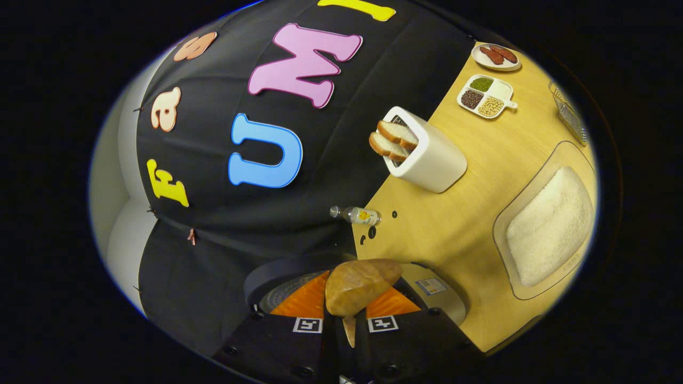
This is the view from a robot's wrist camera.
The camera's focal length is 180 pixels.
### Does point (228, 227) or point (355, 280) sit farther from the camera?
point (228, 227)

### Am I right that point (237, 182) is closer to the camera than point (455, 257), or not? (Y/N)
N

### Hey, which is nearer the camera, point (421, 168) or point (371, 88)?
point (421, 168)

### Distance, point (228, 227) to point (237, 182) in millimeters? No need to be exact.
295 mm

